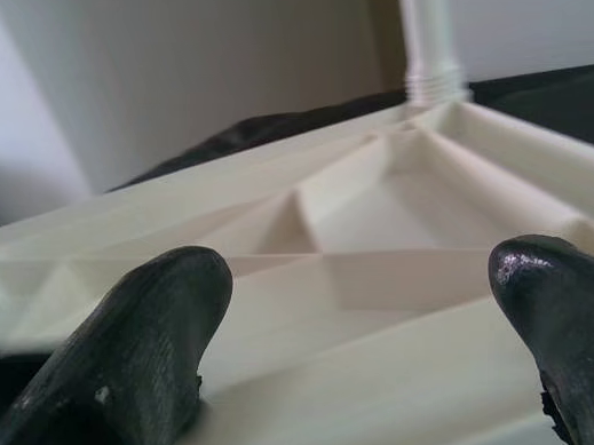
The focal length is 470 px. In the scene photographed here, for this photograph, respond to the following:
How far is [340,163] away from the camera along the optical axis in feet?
0.96

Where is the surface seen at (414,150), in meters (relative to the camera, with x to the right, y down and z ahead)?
(0.083, -0.050, 0.318)

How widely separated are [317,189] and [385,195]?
0.04m

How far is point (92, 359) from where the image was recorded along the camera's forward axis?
0.205ft

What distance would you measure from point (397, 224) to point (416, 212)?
17 mm

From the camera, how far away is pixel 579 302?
0.230 ft

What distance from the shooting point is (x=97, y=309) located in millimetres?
75

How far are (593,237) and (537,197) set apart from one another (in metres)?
0.04

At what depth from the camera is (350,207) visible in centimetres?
28.5

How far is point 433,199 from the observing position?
0.27 m

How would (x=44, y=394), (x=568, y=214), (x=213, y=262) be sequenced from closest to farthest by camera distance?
(x=44, y=394) → (x=213, y=262) → (x=568, y=214)

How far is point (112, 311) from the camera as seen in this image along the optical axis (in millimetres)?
70

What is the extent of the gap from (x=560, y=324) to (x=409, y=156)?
0.836 feet

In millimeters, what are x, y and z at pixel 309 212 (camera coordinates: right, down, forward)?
(8, -6, 274)

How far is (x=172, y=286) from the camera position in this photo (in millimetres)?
79

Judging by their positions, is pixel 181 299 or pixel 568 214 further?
pixel 568 214

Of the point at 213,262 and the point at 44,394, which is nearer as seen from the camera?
the point at 44,394

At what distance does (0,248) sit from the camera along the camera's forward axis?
32.3 cm

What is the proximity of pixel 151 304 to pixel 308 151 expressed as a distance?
0.26m

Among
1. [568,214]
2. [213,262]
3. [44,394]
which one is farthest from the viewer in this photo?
[568,214]

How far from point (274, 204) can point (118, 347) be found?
0.734ft

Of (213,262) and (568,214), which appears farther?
(568,214)

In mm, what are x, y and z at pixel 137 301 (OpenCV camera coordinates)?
(-24, 12, 72)
